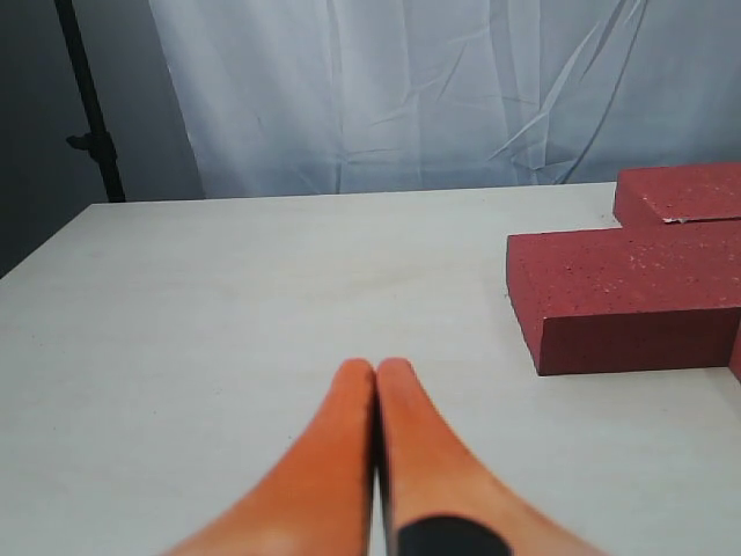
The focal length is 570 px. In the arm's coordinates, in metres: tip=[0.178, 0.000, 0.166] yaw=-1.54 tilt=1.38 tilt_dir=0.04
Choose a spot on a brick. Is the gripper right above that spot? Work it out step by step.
Brick: at (629, 298)
Going straight down, the gripper lands: below the picture
Offset right in the picture ≈ 0.167 m
Offset up in the picture ≈ 0.223 m
Picture right, in the arm's axes = (cos(yaw), sin(yaw)) = (cos(-1.54), sin(-1.54)) = (0.031, -1.000)
Picture up, in the arm's axes = (-sin(yaw), cos(yaw)) = (1.000, 0.031)
Move = offset right × picture right + offset up × picture up = 0.167 × (0.031, -1.000) + 0.223 × (1.000, 0.031) = (0.228, -0.160) m
Target = tip + move = (0.178, 0.000) + (0.228, -0.160) = (0.406, -0.160) m
Distance to move = √(0.228² + (-0.160)²) = 0.279 m
Lined up (within 0.02 m)? 0.279 ≥ 0.02, so no
